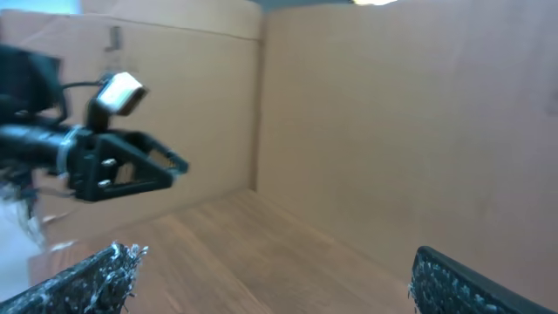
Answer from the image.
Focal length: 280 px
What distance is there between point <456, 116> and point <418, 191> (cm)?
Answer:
About 21.3 centimeters apart.
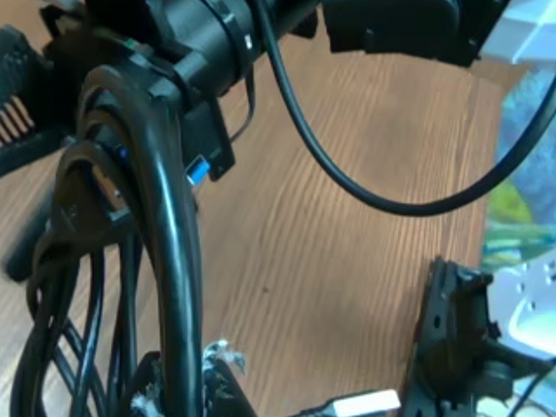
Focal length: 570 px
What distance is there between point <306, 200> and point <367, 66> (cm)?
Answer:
About 30.4 centimeters apart.
